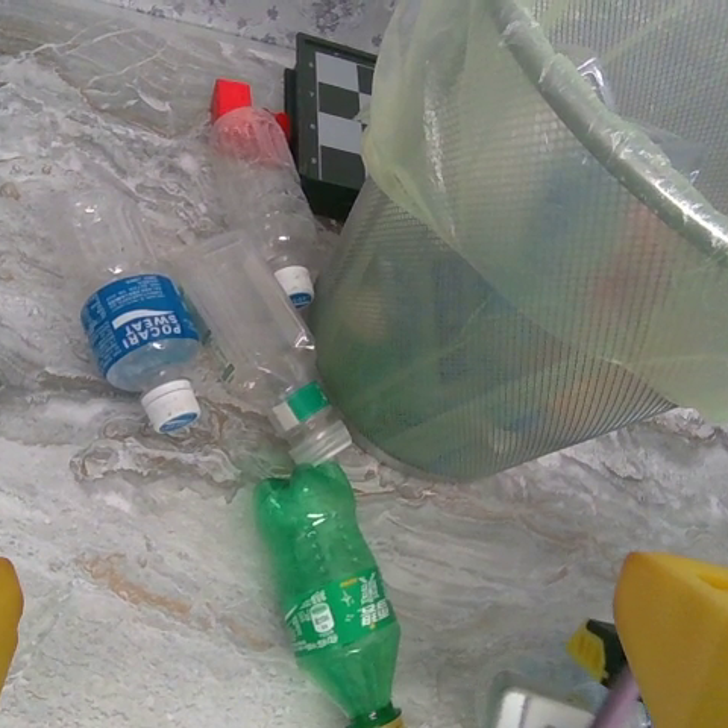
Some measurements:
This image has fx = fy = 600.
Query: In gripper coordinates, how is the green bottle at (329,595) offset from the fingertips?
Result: Right 9 millimetres, down 176 millimetres, forward 165 millimetres
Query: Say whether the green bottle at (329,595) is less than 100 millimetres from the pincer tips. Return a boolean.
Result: False
